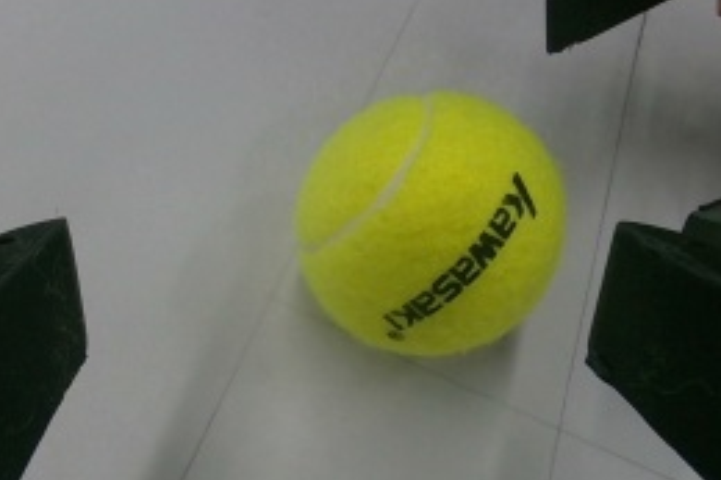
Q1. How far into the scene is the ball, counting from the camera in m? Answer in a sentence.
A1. From where the picture was taken, the ball is about 0.125 m away.

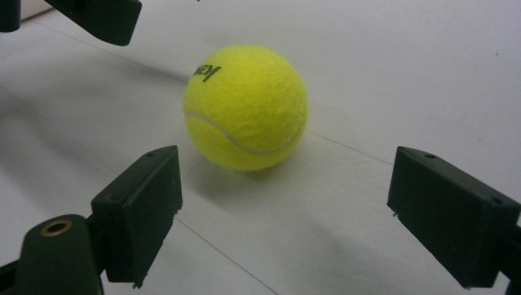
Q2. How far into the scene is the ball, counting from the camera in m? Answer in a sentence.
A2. From where the picture was taken, the ball is about 0.115 m away.

